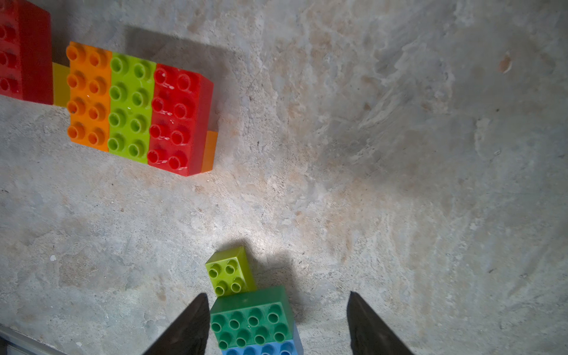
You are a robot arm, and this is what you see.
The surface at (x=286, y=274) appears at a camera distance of 0.19 m.
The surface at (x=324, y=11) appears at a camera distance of 0.15 m.
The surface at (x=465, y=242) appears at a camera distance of 0.16 m.
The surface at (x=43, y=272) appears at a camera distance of 0.24 m.
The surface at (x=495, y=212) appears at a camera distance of 0.15 m.
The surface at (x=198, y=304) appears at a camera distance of 0.08 m.
